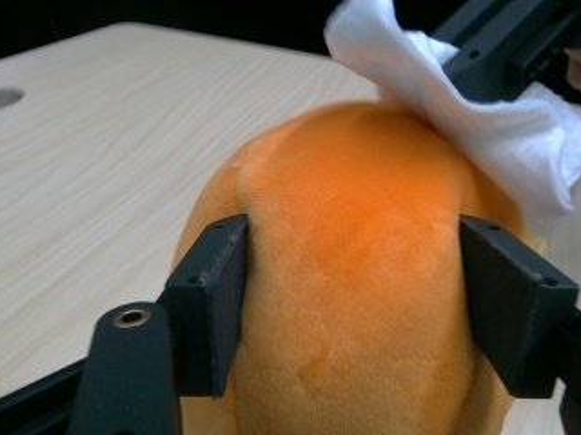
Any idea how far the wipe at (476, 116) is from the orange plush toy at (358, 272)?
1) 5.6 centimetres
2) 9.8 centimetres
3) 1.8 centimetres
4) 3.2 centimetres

1) 5.6 centimetres

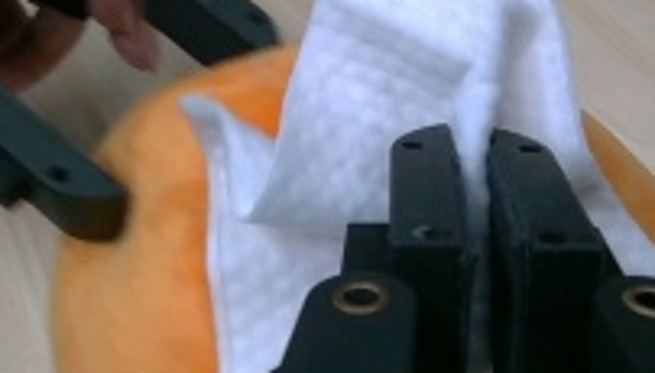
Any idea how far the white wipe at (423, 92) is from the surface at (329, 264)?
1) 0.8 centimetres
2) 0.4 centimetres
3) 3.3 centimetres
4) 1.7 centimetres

3) 3.3 centimetres

